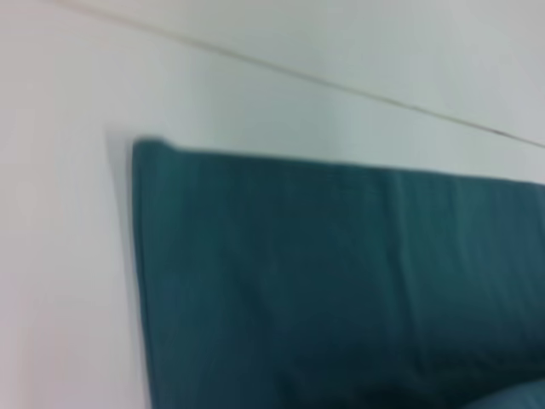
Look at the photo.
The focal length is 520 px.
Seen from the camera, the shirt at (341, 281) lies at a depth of 32.0 cm.
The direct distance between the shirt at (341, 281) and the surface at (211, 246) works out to 8.8 cm.
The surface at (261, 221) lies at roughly 30.5 cm from the camera.
